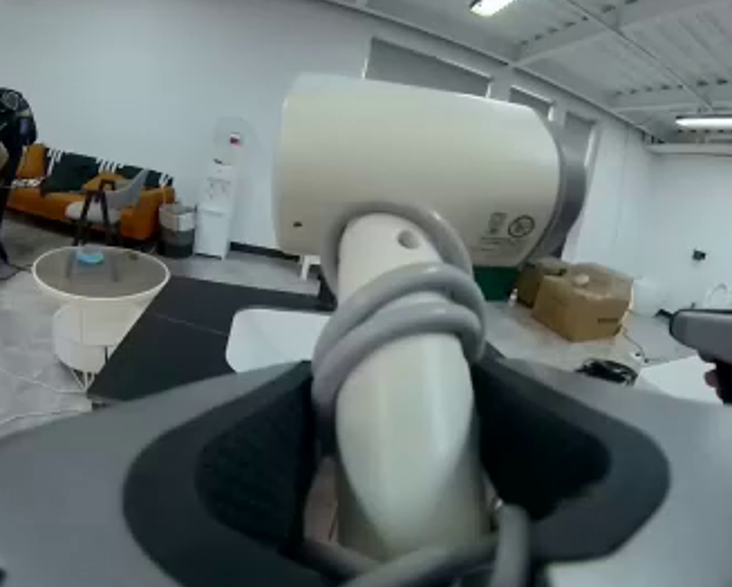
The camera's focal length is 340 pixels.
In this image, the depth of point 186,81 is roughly 2.438 m.
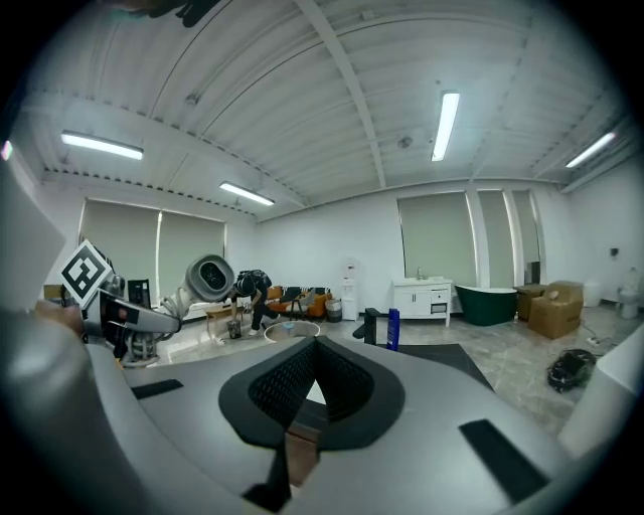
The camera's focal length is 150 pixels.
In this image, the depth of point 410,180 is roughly 2.450 m.
